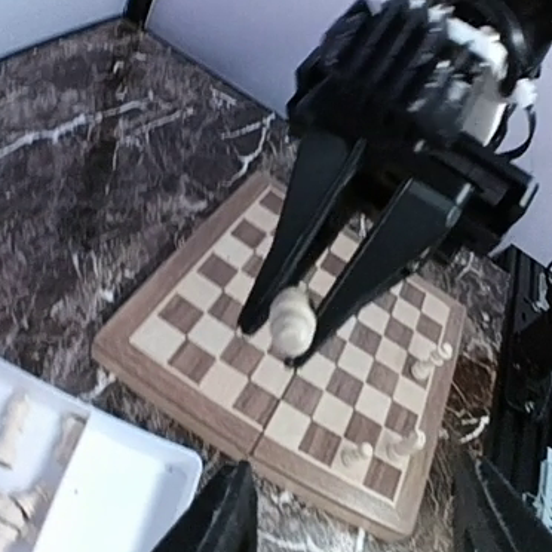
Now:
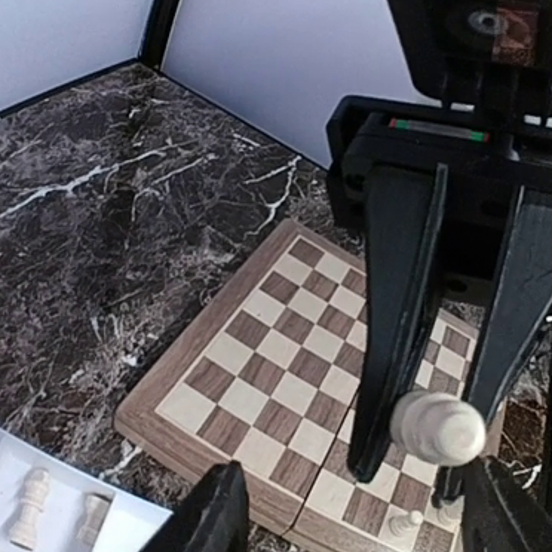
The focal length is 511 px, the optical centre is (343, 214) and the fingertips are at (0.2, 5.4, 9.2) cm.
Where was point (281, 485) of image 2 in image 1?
[242, 414]
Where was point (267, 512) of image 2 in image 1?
[229, 438]
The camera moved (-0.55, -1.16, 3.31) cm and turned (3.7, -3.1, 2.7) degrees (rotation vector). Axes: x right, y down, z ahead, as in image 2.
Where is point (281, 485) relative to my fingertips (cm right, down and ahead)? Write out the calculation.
Match in image 1: (242, 414)
Lens distortion: too large to triangulate
Depth by eye: about 31.5 cm
Right of the camera: about -4.3 cm
Down from the camera: about 18.6 cm
From the fingertips = (right, down, depth) - fingertips = (-4.3, 18.6, 31.5) - (0.2, 5.4, 9.2) = (-4.5, 13.2, 22.3) cm
Between the fingers? no
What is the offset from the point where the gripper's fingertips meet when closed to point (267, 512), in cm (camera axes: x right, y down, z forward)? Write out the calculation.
Match in image 1: (229, 438)
Lens distortion: too large to triangulate
Depth by eye: about 29.7 cm
Right of the camera: about -5.0 cm
Down from the camera: about 19.8 cm
From the fingertips = (right, down, depth) - fingertips = (-5.0, 19.8, 29.7) - (0.2, 5.4, 9.2) = (-5.2, 14.4, 20.5) cm
Between the fingers? no
